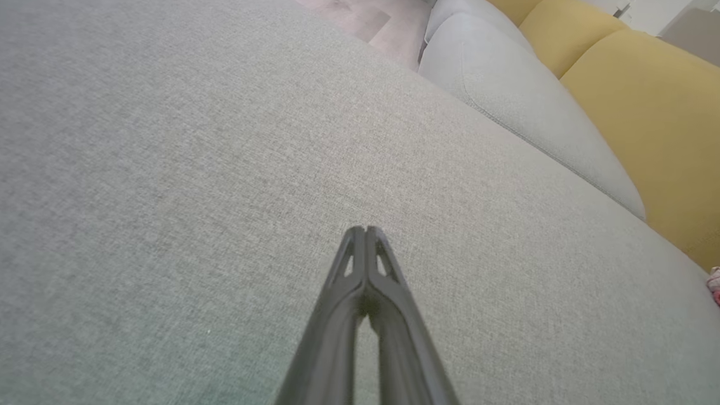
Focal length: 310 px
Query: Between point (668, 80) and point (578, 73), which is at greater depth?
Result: Point (578, 73)
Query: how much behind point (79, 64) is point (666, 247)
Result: 248 mm
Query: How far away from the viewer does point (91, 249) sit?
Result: 122 mm
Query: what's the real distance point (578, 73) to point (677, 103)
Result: 604 mm
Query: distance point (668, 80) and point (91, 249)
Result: 1320 mm
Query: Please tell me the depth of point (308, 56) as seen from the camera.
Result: 283 mm
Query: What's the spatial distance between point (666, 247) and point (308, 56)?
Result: 541 mm
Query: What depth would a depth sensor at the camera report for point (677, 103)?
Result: 801 mm
